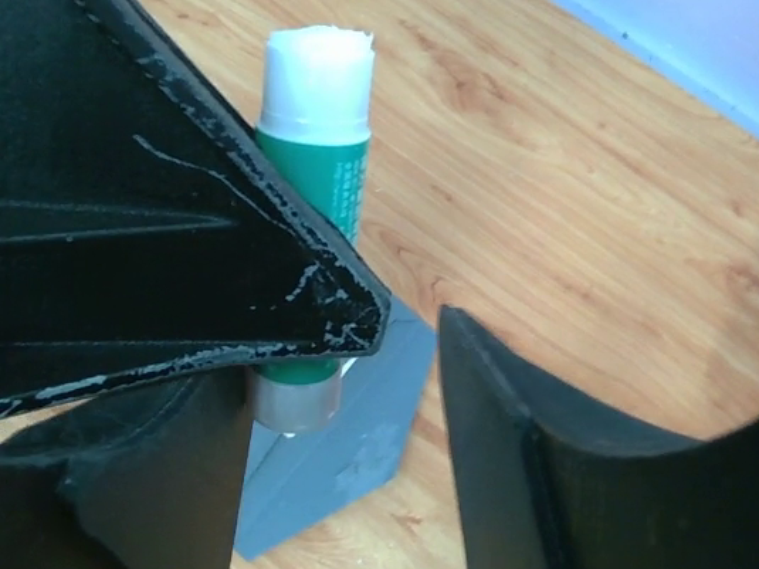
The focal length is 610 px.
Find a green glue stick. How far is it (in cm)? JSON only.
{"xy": [314, 122], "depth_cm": 9.5}
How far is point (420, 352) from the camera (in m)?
0.489
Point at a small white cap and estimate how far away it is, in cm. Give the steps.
Position in the image: (321, 54)
Opposite edges: (312, 141), (322, 26)
Apparent size = √((322 − 312)² + (141 − 26)²) = 115 px
True size ≈ 1.8 cm
Distance = focal length × true size ÷ apparent size = 610 × 1.8 ÷ 115 = 9.5 cm
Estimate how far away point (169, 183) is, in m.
0.086
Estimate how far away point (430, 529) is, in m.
0.448
